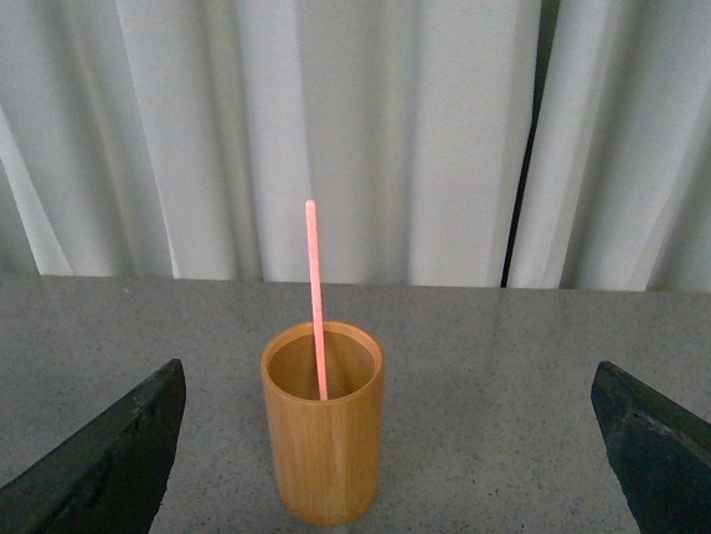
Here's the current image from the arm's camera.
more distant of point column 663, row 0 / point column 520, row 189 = point column 520, row 189
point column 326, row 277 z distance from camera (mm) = 643
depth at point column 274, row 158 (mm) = 558
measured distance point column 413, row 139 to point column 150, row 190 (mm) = 324
